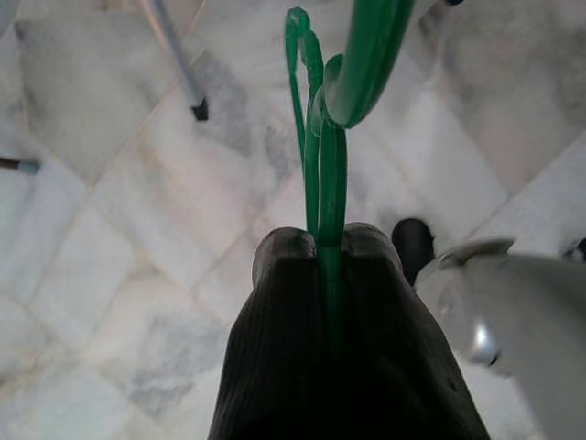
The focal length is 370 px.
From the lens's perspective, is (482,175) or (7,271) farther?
(7,271)

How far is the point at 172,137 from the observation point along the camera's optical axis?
660mm

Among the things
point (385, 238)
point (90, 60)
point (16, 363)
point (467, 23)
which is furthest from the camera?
point (16, 363)

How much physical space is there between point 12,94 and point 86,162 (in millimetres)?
191

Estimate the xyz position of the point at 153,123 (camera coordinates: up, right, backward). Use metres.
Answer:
(0.175, -0.260, -0.662)

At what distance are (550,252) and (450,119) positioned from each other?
271 millimetres

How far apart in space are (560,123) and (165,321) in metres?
0.759

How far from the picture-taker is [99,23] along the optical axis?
658 mm

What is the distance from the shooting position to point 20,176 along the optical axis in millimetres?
703

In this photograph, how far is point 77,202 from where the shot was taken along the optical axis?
27.34 inches

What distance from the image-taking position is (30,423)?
77.1 cm

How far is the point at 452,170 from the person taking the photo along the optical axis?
0.606 metres

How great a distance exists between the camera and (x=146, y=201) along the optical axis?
0.677m

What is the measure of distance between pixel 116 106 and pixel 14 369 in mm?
584

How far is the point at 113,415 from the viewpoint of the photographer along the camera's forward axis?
735 millimetres

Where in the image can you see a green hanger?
[320,157]

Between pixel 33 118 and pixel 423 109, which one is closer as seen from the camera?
pixel 423 109

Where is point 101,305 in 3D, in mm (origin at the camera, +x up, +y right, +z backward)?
(-164, -381, -712)
